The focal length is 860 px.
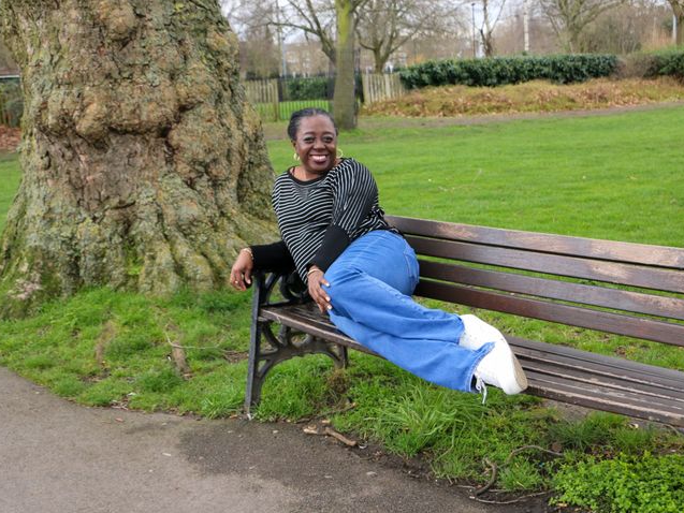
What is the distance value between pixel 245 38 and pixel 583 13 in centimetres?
1704

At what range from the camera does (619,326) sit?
3518mm

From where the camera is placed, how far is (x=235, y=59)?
6.79m

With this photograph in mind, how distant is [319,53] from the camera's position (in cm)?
5826

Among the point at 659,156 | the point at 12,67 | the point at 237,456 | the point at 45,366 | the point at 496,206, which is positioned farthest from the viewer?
the point at 12,67

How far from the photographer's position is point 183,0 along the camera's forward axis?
21.1 feet

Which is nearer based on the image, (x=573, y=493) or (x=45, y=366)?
(x=573, y=493)

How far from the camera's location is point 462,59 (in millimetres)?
29467

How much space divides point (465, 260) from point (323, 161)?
0.89 metres

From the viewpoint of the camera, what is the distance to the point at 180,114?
6.29 m

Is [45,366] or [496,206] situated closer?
[45,366]

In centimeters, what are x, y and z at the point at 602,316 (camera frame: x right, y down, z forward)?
(110, 25, 358)

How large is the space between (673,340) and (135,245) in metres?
4.04

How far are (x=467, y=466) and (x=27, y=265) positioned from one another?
391cm

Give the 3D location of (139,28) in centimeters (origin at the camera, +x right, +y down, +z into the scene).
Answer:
(-145, -163, 616)

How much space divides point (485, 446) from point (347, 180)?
1.43 meters

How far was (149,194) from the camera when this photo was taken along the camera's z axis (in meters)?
6.21

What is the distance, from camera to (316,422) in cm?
443

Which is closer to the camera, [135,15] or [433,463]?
[433,463]

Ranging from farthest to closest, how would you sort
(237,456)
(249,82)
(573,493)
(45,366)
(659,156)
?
(249,82) → (659,156) → (45,366) → (237,456) → (573,493)

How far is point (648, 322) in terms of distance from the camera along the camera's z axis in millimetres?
3407

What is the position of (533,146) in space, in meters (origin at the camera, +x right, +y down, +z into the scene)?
(3.49, -2.01, 15.56)

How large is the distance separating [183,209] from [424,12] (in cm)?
3565
